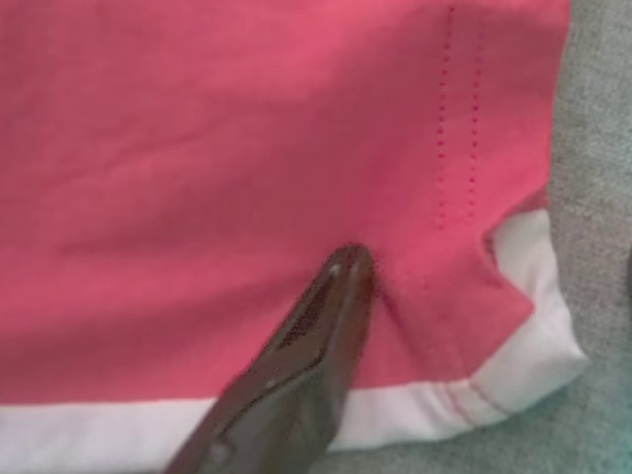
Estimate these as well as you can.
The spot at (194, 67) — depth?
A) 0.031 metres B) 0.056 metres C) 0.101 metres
C
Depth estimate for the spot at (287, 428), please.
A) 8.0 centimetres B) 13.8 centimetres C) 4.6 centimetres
A
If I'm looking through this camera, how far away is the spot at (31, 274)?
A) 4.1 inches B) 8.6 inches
A
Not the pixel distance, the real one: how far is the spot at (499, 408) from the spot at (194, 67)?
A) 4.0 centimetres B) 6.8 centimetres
B
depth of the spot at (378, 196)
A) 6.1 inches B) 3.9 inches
B
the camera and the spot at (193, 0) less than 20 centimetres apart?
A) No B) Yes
B
